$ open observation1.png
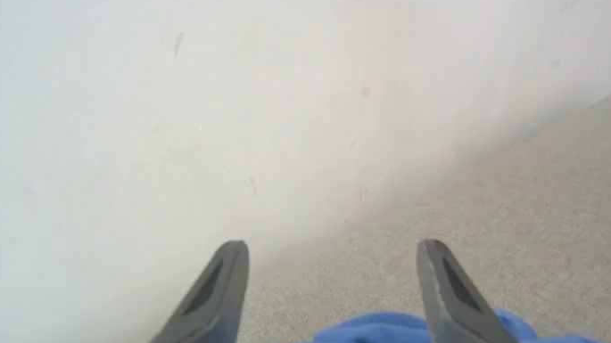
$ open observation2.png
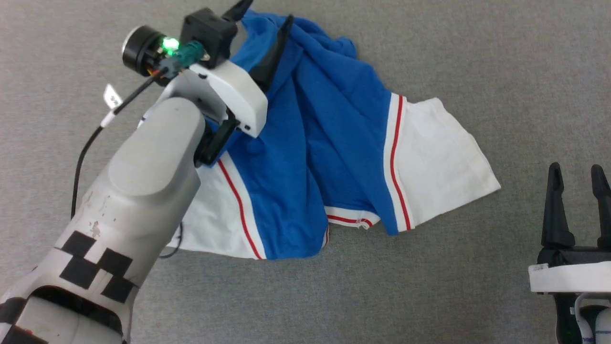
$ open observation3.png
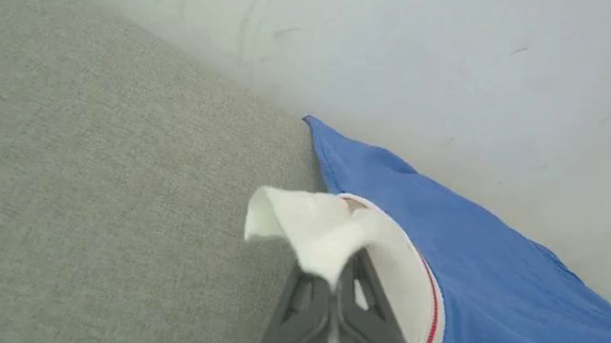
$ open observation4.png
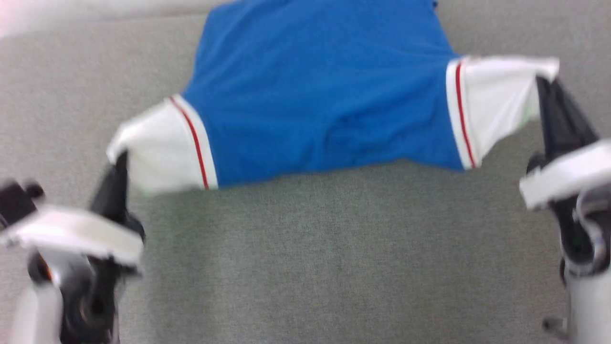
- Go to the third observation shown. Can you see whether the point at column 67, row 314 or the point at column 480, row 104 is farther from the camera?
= point at column 480, row 104
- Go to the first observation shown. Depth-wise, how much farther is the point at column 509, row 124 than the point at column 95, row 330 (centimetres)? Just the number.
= 16.2
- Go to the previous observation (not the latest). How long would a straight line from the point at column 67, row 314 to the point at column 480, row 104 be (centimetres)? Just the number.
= 43.4
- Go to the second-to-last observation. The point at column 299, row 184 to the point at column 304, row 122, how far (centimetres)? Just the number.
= 8.5
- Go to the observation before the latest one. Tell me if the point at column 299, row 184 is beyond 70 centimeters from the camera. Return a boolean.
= false
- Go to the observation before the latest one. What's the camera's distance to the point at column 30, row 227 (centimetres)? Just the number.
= 19.6
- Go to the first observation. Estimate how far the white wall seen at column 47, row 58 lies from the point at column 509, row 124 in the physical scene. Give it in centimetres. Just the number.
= 48.8
